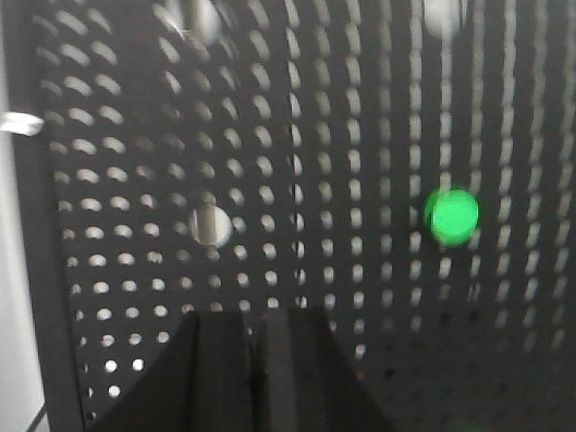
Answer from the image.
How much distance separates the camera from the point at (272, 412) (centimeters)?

7.9cm

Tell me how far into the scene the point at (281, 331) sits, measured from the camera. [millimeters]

101mm

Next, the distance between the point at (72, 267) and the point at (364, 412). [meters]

0.265m

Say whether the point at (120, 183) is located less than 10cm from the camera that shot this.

no

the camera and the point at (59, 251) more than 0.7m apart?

no

